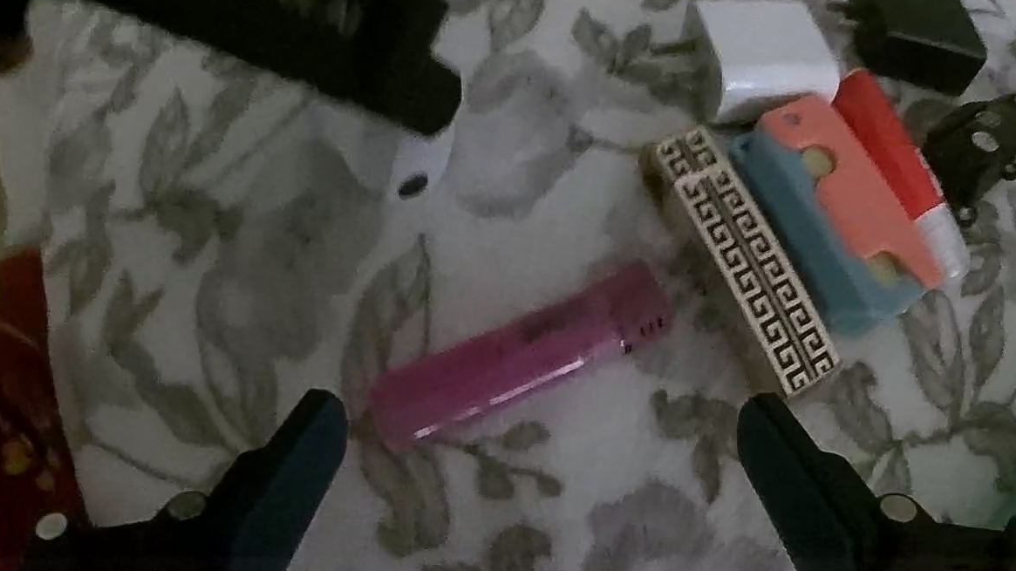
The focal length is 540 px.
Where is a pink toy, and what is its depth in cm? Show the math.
Location: (491, 371)
Edges: (374, 421), (664, 292)
Apparent span = sqrt((664 - 374)^2 + (421 - 292)^2) = 317 px
Physical span ≈ 8.1 cm
Distance = focal length * physical span / apparent span = 540 * 8.1 / 317 = 13.8 cm
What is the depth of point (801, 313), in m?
0.127
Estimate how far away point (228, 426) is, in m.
0.135
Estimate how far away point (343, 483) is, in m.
0.129
